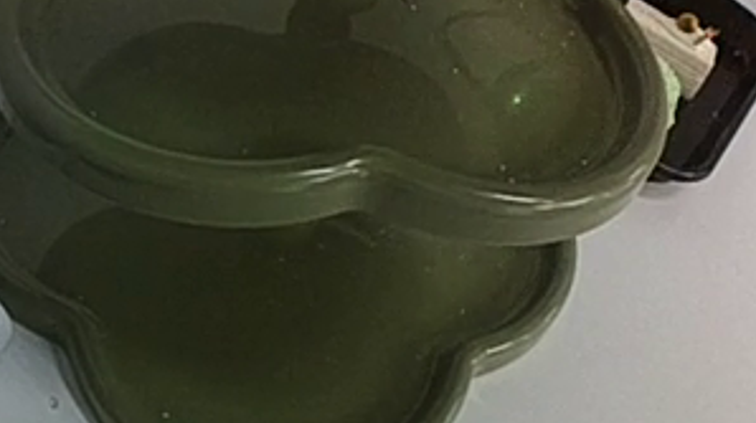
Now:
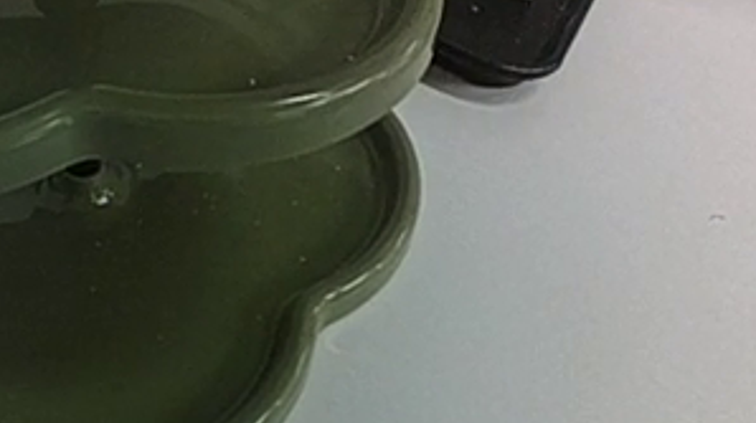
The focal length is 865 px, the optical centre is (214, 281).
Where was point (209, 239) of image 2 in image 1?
[382, 275]
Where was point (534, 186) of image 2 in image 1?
[668, 282]
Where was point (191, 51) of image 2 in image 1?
[451, 126]
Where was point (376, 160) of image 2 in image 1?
hidden
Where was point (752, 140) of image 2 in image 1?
out of view
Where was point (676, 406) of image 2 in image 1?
out of view
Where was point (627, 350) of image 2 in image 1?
out of view
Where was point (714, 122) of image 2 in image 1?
out of view
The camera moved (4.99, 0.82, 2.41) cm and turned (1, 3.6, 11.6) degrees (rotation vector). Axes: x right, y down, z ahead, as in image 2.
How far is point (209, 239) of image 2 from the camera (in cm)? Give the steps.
In image 1: (382, 275)
Lens distortion: small
Without the rotation = (382, 275) rotated by (-1, -3.6, -11.6) degrees = (323, 262)
Parallax in x = 323 - 209 = 114 px
Pixels from centre = 323 - 214 = 109 px
Depth = (focal length × move right - pixels from centre × move ahead) / parallax = (865 × 4.99 - 109 × 2.41) / 114 = (4316.35 - 262.69) / 114 = 4053.66 / 114 = 35.6 cm
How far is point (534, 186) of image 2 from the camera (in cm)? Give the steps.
In image 1: (668, 282)
Lens distortion: too large to triangulate
Estimated depth ≈ 38.2 cm
